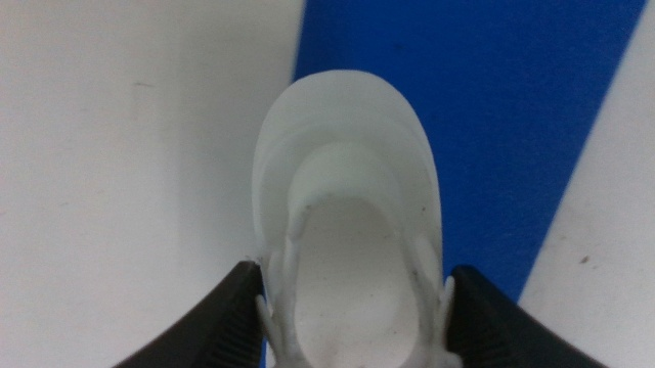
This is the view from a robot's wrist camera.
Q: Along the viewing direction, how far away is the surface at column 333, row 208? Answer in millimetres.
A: about 133mm
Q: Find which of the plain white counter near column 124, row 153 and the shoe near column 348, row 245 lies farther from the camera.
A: the plain white counter
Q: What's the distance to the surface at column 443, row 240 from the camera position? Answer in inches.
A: about 5.9in
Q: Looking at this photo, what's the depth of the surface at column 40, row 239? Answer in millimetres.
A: about 175mm
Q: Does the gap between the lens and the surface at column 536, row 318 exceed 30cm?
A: no
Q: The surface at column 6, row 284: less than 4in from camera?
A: no
